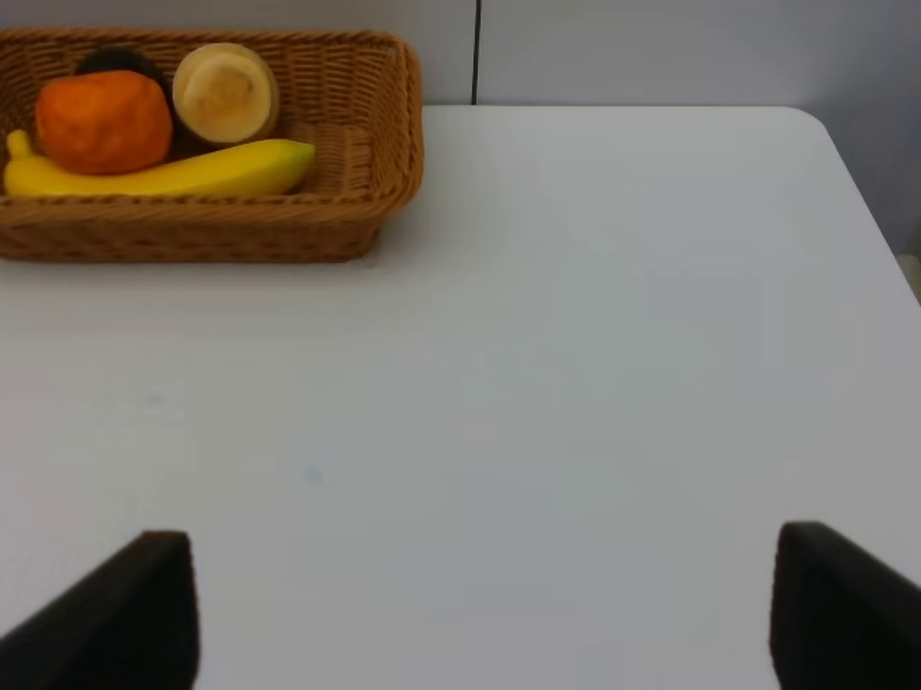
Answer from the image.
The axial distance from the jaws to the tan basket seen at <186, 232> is 0.40m.
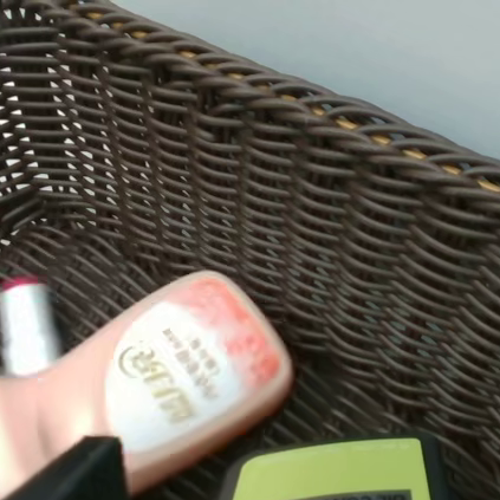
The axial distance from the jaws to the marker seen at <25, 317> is 0.14m.
